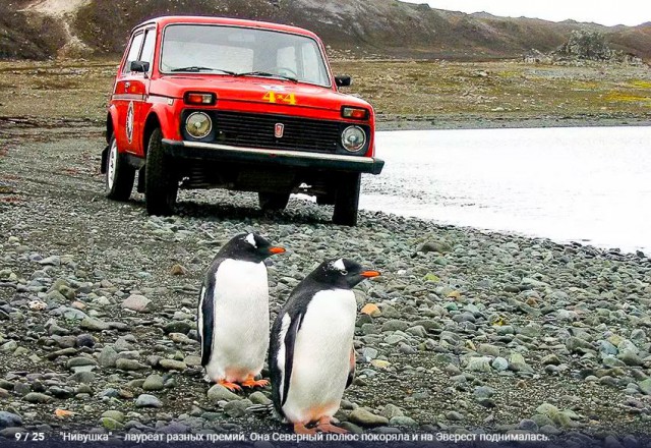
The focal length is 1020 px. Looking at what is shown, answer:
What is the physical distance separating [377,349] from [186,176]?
4.83 metres

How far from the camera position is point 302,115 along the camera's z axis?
9531mm

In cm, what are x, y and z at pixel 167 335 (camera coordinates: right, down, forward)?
(-87, 61, 559)

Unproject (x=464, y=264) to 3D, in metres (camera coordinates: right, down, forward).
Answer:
(1.22, 0.35, 8.92)

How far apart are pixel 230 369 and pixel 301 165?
508 cm

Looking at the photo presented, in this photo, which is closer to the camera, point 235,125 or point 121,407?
point 121,407

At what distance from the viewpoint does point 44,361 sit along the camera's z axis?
4.90 m

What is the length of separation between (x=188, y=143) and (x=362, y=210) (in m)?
4.55

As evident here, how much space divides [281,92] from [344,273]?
5.64 metres

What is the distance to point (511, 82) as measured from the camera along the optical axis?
6506 centimetres

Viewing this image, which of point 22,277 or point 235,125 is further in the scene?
point 235,125

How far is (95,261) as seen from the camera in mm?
7602

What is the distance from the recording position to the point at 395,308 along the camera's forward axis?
668 centimetres

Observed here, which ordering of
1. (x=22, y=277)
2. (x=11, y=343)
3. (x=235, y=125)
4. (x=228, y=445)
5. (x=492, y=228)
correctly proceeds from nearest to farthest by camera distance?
(x=228, y=445), (x=11, y=343), (x=22, y=277), (x=235, y=125), (x=492, y=228)

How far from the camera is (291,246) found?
891 centimetres

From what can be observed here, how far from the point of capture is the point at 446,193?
17.6 metres

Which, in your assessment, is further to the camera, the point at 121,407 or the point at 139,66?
the point at 139,66

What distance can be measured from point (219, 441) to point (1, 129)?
24.4 m

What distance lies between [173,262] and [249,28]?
3587 mm

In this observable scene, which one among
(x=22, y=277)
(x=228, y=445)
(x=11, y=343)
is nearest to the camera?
(x=228, y=445)

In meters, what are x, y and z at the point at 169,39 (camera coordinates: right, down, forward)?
(-1.60, -1.90, 10.46)

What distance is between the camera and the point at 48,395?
14.3 ft

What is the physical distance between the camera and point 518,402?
15.8 feet
